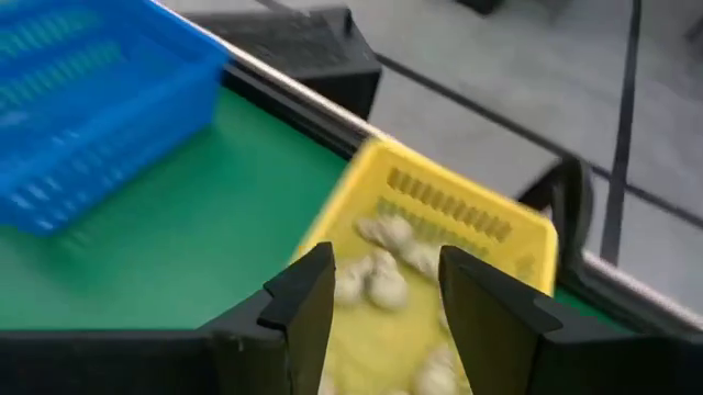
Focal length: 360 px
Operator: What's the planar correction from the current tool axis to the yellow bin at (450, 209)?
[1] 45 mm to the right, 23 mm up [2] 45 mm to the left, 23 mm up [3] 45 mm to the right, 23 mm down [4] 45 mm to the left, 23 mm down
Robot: [3]
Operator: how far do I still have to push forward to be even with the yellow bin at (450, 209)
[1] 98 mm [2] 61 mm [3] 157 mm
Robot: [1]
